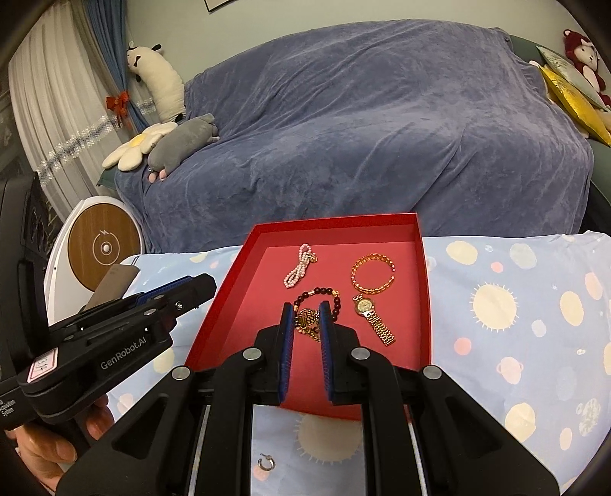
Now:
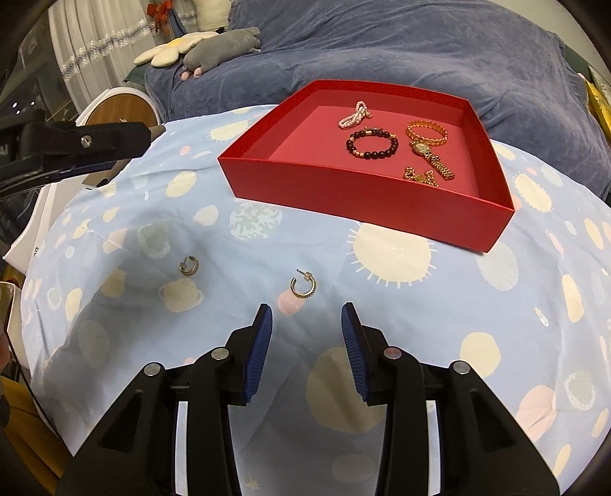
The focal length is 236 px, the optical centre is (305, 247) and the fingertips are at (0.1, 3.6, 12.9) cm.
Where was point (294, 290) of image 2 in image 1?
[261, 466]
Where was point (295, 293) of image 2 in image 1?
[262, 468]
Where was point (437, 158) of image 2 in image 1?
[378, 319]
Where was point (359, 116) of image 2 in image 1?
[302, 268]
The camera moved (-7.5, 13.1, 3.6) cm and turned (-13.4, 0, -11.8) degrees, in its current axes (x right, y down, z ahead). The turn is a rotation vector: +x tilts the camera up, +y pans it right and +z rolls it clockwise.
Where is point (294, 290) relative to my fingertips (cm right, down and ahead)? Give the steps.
Match in image 1: (261, 466)
Lens distortion: too large to triangulate
Estimated depth ≈ 15.8 cm
Right of the camera = (x - centre x) * depth / focal length = (294 - 305) * 15.8 / 236 = -0.7 cm
Down from the camera = (y - centre y) * depth / focal length = (290 - 247) * 15.8 / 236 = 2.9 cm
Offset = (right, down, depth) - fingertips = (-0.7, 2.9, 15.8) - (0.1, 3.6, 12.9) = (-0.8, -0.7, 2.9) cm
If I closed now, would that point be between the fingertips? no
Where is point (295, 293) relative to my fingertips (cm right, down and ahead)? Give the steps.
Match in image 1: (262, 468)
Lens distortion: too large to triangulate
Estimated depth ≈ 15.7 cm
Right of the camera = (x - centre x) * depth / focal length = (295 - 305) * 15.7 / 236 = -0.7 cm
Down from the camera = (y - centre y) * depth / focal length = (293 - 247) * 15.7 / 236 = 3.1 cm
Offset = (right, down, depth) - fingertips = (-0.7, 3.1, 15.7) - (0.1, 3.6, 12.9) = (-0.8, -0.5, 2.8) cm
If I closed now, would that point be between the fingertips? no
